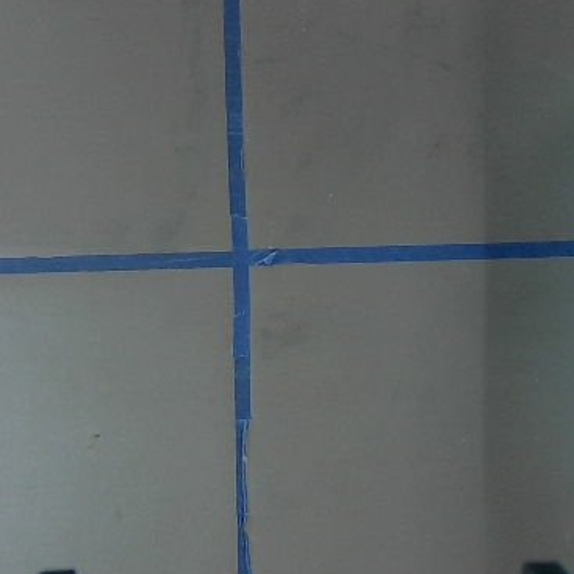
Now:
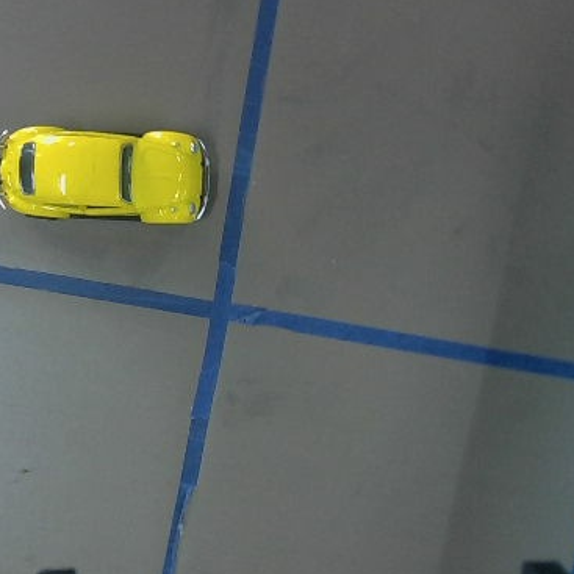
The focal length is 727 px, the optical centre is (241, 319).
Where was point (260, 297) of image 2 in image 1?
[273, 240]
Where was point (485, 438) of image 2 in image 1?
[499, 326]
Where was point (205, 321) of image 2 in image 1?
[228, 270]
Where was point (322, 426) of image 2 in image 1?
[352, 343]
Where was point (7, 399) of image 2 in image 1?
[68, 375]
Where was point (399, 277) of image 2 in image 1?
[393, 197]
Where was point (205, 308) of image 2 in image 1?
[226, 259]
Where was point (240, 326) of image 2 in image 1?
[259, 268]
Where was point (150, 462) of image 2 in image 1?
[206, 406]
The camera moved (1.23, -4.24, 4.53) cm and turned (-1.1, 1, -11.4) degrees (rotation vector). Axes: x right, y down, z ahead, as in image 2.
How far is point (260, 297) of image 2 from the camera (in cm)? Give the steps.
In image 1: (273, 240)
Lens distortion: small
Corrected for the turn = (273, 240) rotated by (1.1, -1, 11.4) degrees = (277, 233)
Disparity in y = 233 - 297 = -64 px
Pixels from centre = 233 - 319 = -86 px
Depth = (focal length · move down - pixels from centre · move ahead) / disparity = (727 · (-4.24) - (-86) · 4.53) / (-64) = (-3082.48 - (-389.58)) / (-64) = -2692.9 / (-64) = 42.1 cm
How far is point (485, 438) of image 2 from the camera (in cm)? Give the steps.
In image 1: (499, 326)
Lens distortion: small
Corrected for the turn = (499, 326) rotated by (1.1, -1, 11.4) degrees = (480, 361)
Disparity in y = 361 - 438 = -77 px
Pixels from centre = 361 - 319 = 42 px
Depth = (focal length · move down - pixels from centre · move ahead) / disparity = (727 · (-4.24) - 42 · 4.53) / (-77) = (-3082.48 - 190.26) / (-77) = -3272.74 / (-77) = 42.5 cm
